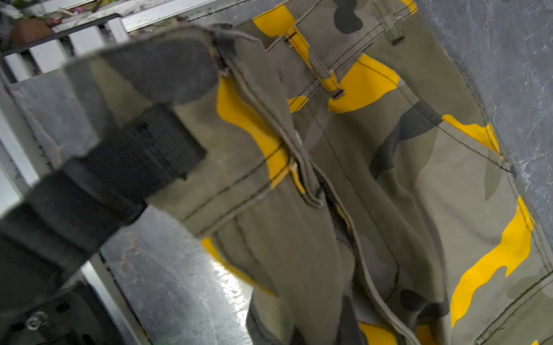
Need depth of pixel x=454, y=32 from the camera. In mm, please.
209 mm
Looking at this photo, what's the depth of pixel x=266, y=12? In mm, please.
207 mm
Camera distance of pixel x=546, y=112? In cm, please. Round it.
22 cm
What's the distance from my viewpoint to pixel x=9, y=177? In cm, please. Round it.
23 cm
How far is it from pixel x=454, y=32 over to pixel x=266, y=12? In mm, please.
160 mm
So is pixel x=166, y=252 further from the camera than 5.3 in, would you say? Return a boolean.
true
